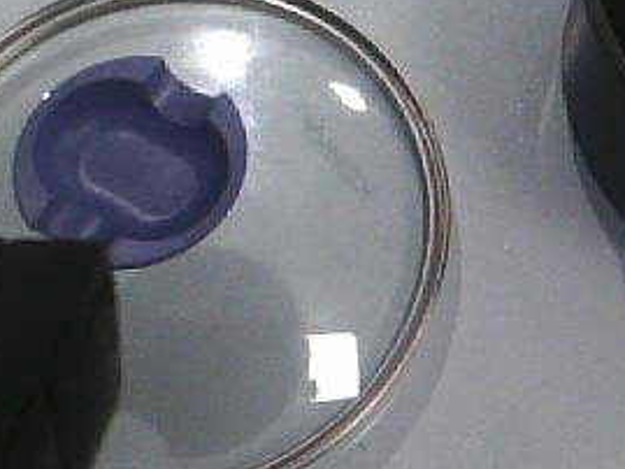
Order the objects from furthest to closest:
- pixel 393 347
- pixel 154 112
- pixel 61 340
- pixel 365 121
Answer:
pixel 365 121, pixel 393 347, pixel 154 112, pixel 61 340

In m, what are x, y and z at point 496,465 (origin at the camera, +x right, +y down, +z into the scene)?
(0.052, 0.064, 0.330)

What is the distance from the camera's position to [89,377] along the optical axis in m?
0.104

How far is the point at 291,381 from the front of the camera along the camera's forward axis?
13.51 inches

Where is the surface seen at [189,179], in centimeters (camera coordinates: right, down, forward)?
(-3.3, -1.5, 31.1)

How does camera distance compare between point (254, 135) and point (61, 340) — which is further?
point (254, 135)

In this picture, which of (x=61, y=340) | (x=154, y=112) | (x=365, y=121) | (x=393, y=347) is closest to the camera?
(x=61, y=340)

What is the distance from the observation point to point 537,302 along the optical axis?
1.131ft

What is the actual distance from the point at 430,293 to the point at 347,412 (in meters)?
0.041

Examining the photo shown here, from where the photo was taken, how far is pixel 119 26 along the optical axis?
1.271 ft

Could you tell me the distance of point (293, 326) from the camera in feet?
1.144

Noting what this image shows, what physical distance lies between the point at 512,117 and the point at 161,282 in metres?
0.121

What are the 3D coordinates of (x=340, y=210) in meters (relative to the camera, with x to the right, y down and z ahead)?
(0.009, -0.008, 0.360)

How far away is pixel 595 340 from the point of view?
33.9cm

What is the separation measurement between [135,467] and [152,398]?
19 millimetres

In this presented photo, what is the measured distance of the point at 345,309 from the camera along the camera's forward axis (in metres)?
0.349

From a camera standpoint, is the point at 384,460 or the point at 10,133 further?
the point at 10,133

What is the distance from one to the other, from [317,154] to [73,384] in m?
0.270

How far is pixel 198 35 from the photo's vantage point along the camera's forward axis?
38.4 cm

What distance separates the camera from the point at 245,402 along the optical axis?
1.123 feet

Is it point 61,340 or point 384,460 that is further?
point 384,460

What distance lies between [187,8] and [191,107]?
8.6cm

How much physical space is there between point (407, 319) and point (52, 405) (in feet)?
0.833
